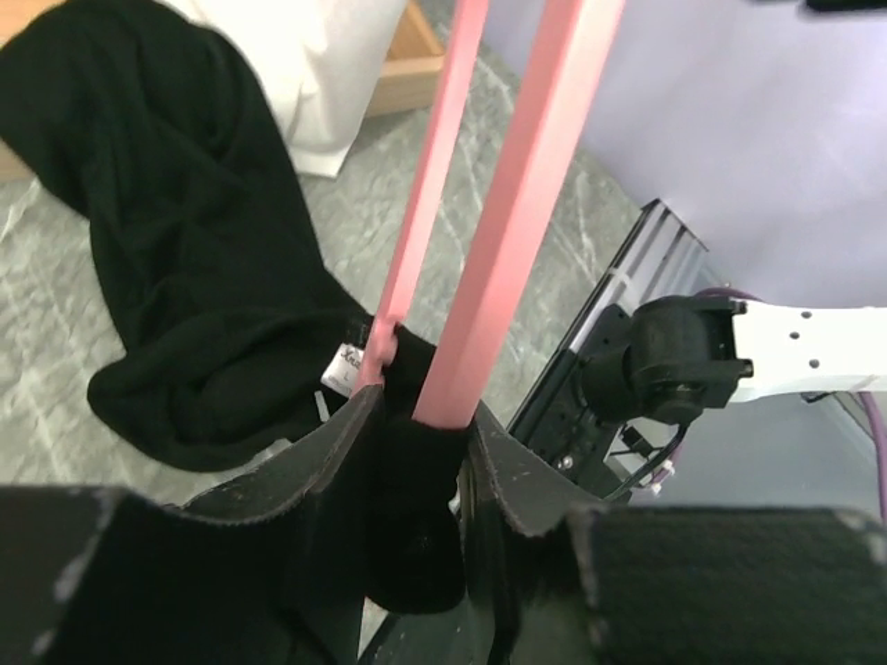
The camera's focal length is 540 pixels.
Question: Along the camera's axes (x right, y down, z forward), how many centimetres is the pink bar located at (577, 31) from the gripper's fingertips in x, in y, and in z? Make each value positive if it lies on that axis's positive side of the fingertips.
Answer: (2.6, -6.2, -7.1)

